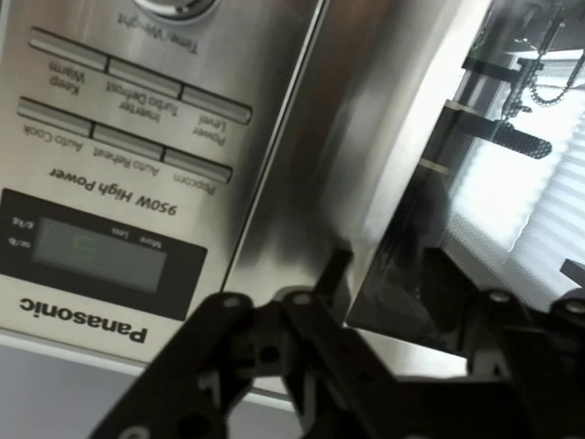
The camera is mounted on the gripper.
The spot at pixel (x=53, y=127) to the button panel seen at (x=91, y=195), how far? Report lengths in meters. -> The actual distance between the spot at pixel (x=53, y=127) and the button panel seen at (x=91, y=195) is close to 0.023 m.
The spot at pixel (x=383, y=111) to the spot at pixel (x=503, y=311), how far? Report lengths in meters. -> The actual distance between the spot at pixel (x=383, y=111) and the spot at pixel (x=503, y=311) is close to 0.068 m.
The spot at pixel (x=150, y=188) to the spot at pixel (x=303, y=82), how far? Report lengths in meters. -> The actual distance between the spot at pixel (x=150, y=188) and the spot at pixel (x=303, y=82) is close to 0.059 m.
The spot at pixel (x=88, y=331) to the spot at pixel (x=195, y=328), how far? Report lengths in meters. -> The actual distance between the spot at pixel (x=88, y=331) and the spot at pixel (x=195, y=328) is close to 0.071 m.
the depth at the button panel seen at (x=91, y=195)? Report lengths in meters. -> Along the camera's viewing axis, the button panel seen at (x=91, y=195) is 0.143 m out.
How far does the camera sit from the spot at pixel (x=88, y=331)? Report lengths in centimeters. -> Seen from the camera, the spot at pixel (x=88, y=331) lies at a depth of 15.9 cm.
